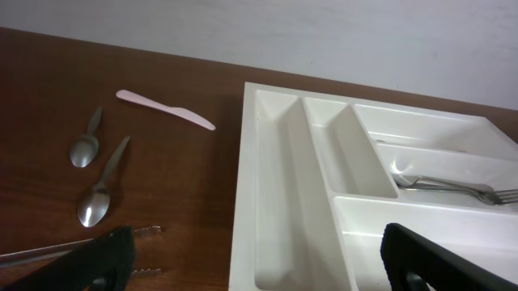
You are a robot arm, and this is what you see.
**Question:** the spoon at (92, 208) less than 100 millimeters from the end effector fingertips
**Answer:** No

